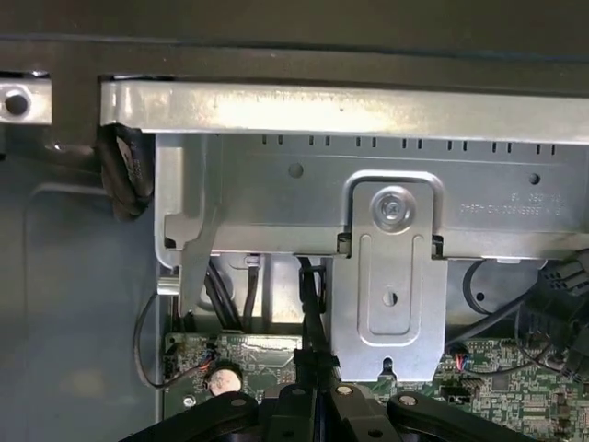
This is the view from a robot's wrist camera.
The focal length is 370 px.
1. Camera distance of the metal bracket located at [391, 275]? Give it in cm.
15.2 cm
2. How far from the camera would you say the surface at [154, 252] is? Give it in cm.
21.2 cm
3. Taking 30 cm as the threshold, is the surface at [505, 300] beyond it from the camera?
no
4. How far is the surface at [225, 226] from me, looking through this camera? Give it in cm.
15.0 cm
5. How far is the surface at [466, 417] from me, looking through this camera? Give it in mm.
99 mm
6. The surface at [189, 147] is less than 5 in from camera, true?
yes
